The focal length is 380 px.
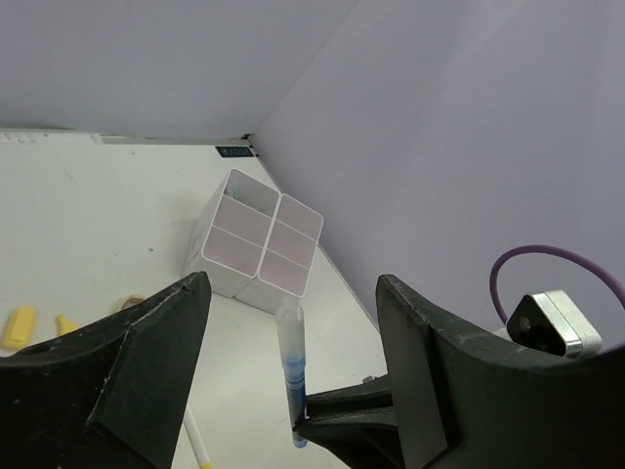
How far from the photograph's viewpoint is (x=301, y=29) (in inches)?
30.19

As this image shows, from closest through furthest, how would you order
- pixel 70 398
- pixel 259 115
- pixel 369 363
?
pixel 70 398
pixel 369 363
pixel 259 115

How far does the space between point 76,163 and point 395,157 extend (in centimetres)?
59.1

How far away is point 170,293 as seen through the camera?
0.116 m

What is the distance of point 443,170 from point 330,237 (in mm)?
306

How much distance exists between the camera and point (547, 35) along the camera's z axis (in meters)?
0.627

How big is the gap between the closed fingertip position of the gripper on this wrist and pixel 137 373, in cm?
7.1

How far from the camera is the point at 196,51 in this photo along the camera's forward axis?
66.1 cm

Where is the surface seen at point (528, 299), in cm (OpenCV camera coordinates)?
(13.5, 3.7, 23.0)

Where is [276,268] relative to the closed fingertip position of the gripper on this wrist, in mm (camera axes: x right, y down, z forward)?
(-42, 34, 499)

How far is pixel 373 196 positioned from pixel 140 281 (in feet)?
1.692

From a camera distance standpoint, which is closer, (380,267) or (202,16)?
(202,16)

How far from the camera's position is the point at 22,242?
47.8 centimetres

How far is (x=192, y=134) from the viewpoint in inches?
33.43

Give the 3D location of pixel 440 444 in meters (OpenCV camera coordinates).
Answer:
(0.028, 0.043, 0.079)

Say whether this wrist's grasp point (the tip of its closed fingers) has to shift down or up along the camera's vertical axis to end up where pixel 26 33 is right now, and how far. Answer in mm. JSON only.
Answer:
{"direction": "up", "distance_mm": 275}

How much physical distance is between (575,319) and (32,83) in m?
0.684

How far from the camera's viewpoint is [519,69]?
65.7 cm

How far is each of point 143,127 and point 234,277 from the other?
1.229 feet

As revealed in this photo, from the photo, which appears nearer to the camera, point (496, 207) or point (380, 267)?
point (496, 207)

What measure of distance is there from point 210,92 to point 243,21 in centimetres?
16.0

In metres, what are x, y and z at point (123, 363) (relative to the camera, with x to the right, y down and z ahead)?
(-0.039, 0.027, 0.082)

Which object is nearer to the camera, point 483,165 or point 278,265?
point 278,265

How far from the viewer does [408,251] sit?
0.830 metres

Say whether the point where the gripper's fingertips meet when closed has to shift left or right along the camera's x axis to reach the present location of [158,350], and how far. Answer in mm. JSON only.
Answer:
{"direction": "left", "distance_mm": 33}

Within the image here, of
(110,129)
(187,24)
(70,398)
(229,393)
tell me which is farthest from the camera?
(110,129)

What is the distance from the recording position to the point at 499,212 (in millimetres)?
716
